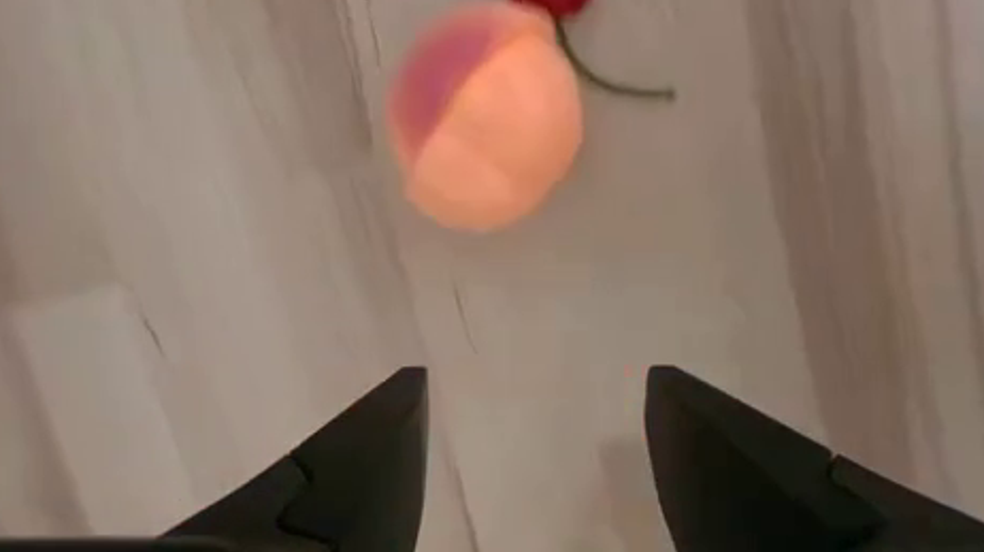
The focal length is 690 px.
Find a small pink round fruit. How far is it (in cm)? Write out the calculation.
Location: (484, 103)
Edges: (456, 10), (514, 220)
Size in pixels = √((514 − 456)² + (220 − 10)²) = 218 px
True size ≈ 5.3 cm
Distance from the camera = focal length × true size / size in pixels = 690 × 5.3 / 218 = 16.8 cm
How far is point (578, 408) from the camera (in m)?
0.218
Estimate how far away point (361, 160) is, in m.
0.208
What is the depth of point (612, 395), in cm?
21.6
